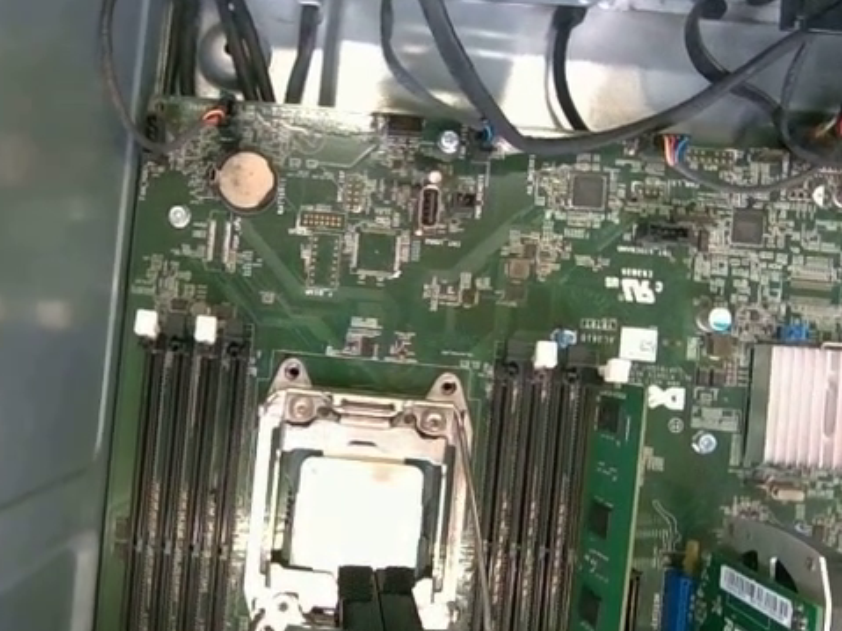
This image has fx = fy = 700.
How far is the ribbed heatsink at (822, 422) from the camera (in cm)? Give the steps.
Real size ≈ 4.1 cm
Opposite edges: (820, 467), (826, 348)
Size in pixels = √((826 − 820)² + (467 − 348)²) = 119 px
Distance from the camera = focal length × real size / size in pixels = 700 × 4.1 / 119 = 24.1 cm
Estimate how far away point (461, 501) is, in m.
0.246
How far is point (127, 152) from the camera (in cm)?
24.6
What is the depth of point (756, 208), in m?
0.248
